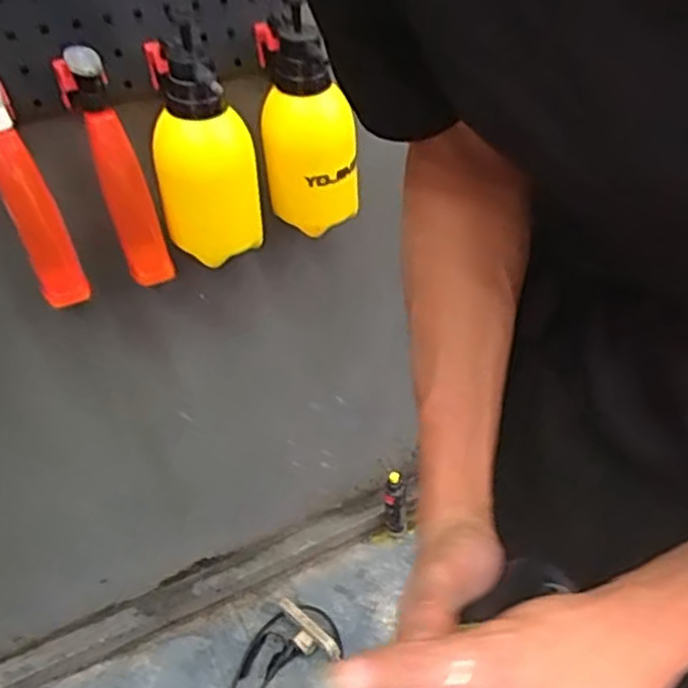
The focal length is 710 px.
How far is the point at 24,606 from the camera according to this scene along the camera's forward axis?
1257 mm

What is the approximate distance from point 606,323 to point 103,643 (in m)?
1.202

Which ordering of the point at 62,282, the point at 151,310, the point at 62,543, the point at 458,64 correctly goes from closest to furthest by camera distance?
the point at 458,64
the point at 62,282
the point at 151,310
the point at 62,543

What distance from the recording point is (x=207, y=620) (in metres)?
1.330

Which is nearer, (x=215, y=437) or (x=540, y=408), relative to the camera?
(x=540, y=408)

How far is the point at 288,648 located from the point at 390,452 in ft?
1.463

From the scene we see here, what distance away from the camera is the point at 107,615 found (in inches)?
51.34

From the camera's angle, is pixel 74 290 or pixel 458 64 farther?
pixel 74 290

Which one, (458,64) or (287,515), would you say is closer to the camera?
(458,64)

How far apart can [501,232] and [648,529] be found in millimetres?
212

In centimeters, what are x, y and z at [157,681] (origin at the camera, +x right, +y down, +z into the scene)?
(-33.2, 60.7, 123.4)

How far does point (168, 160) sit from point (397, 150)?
1.361ft

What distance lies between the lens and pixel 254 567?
1.392m

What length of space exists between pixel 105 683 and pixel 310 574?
1.366ft

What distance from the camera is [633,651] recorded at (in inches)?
10.53

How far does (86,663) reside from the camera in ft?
4.178

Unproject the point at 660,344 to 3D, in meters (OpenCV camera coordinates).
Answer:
(0.176, 0.002, 0.381)

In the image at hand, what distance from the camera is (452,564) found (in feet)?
1.137

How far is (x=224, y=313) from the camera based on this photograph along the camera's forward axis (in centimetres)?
116.8

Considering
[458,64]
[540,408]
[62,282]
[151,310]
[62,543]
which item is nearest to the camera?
[458,64]

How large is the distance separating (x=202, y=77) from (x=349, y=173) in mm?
243

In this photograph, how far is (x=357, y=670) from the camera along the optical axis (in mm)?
261

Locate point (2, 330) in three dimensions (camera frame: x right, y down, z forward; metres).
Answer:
(-0.482, -0.011, 1.069)
